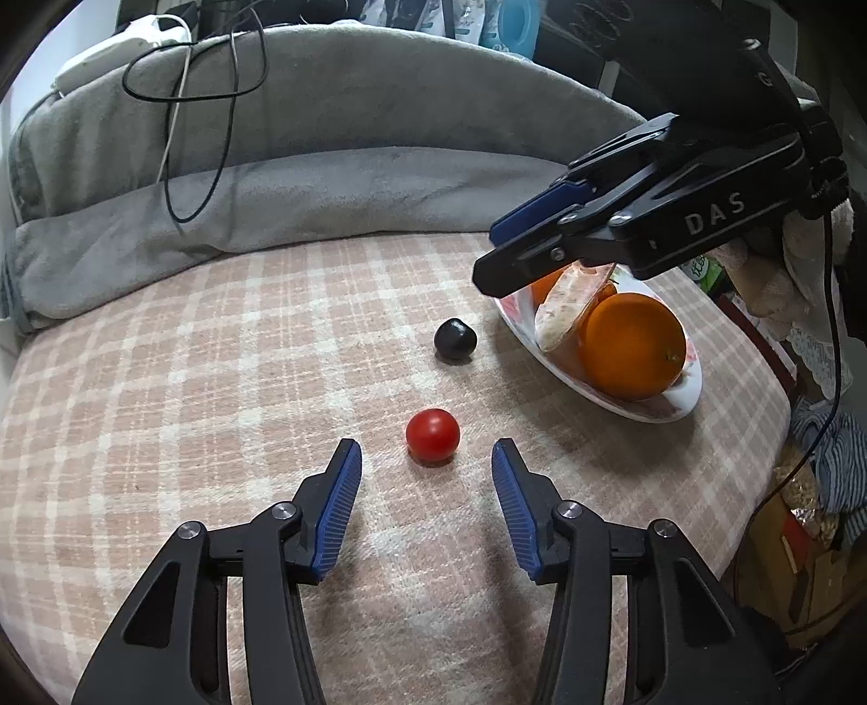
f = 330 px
How much is the width of the cherry tomato at (432, 431) (cm)? -> 2.4cm
How wide is the dark fruit at (455, 341) from the gripper's point of view (cm)? -> 2.4cm
If I drew a straight line from the plate at (678, 400) to the big orange at (633, 341), how long would it be (cm)? -> 7.1cm
